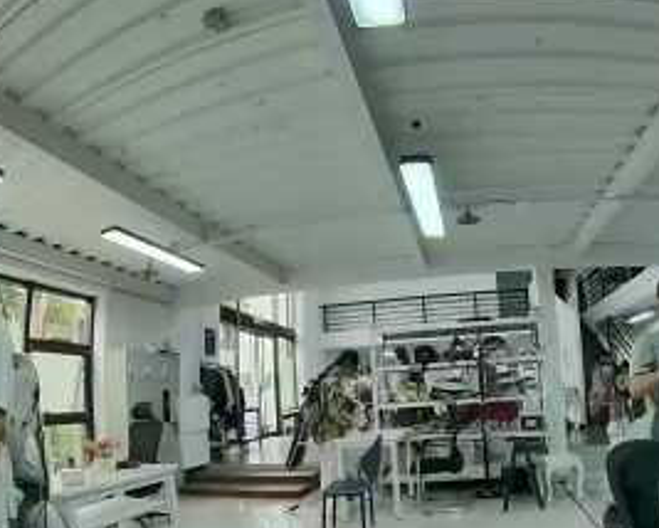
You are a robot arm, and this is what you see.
Input: Is the spot at pixel 391,127 or the spot at pixel 529,252 the nearer one?
Output: The spot at pixel 391,127.
Input: Which one is closer to the lens, the spot at pixel 499,381 or the spot at pixel 324,134, in this image?
Output: The spot at pixel 324,134.
Input: From the camera, how far is the spot at pixel 351,60? Don't use digits.
Output: Six feet.
Input: Range to the spot at pixel 499,482? Don't use digits.
Output: Eleven feet.
Input: Depth of the spot at pixel 487,171 from the viewer? Don't use digits.
Output: Ten feet.
Input: The spot at pixel 499,482 from the spot at pixel 351,60, distance? Don't use digits.
Output: Thirteen feet.
Input: Roughly how far is the spot at pixel 324,134 from the spot at pixel 529,252 in the actual scene? Don't use digits.
Output: Ten feet.
